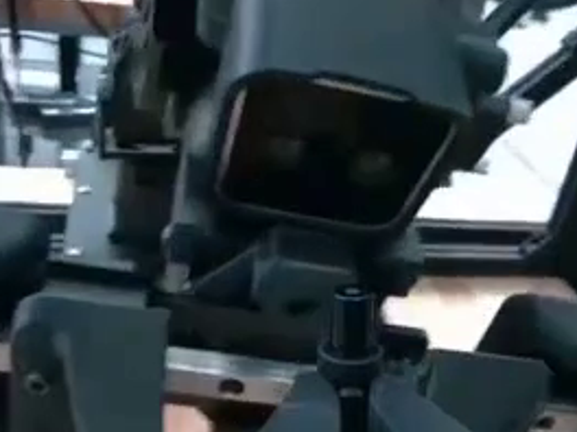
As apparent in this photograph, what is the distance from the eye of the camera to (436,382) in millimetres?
181

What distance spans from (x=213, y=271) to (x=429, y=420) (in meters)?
0.089

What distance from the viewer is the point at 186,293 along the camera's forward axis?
0.168 m

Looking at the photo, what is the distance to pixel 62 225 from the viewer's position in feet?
1.873

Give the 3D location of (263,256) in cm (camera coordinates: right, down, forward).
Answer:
(-0.6, 1.0, 16.3)

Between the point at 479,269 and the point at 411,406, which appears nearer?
the point at 411,406

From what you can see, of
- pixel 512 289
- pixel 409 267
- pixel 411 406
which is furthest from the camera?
pixel 512 289

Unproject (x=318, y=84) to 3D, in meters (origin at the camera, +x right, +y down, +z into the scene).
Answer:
(0.006, -0.025, 0.142)

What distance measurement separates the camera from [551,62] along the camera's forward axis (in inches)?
21.49

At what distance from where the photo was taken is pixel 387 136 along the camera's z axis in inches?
6.04

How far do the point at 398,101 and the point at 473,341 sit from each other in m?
0.416

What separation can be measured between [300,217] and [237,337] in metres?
0.032

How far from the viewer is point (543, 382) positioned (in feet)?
0.569

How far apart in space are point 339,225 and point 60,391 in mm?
74

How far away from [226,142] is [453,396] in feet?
0.290

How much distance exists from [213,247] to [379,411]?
0.291ft

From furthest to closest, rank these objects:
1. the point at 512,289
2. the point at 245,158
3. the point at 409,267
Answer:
1. the point at 512,289
2. the point at 409,267
3. the point at 245,158

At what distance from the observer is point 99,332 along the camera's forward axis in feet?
0.474

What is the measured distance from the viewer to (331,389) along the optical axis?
0.098 m

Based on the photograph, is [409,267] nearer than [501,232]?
Yes

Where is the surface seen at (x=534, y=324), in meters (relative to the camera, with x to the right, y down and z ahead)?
(0.064, 0.028, 0.181)

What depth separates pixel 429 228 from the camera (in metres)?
0.645
